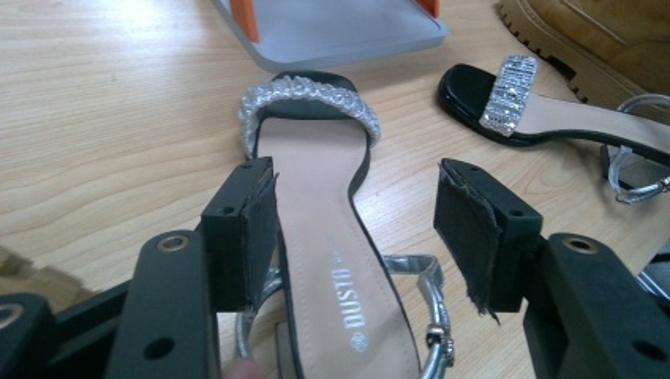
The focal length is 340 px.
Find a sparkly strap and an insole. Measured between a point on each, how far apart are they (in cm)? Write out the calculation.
Sparkly strap: pixel (512, 84), depth ≈ 30.9 cm
Insole: pixel (354, 341), depth ≈ 13.6 cm
Gap across the image ≈ 21.9 cm
Depth gap = 30.9 − 13.6 = 17.3 cm
Distance = √(gap across the image² + depth gap²) = √(21.9² + 17.3²) = 27.9 cm
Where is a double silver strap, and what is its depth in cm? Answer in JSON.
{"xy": [403, 264], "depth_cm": 16.8}
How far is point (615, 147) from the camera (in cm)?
31.8
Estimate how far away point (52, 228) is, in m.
0.175
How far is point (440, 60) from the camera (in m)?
0.372
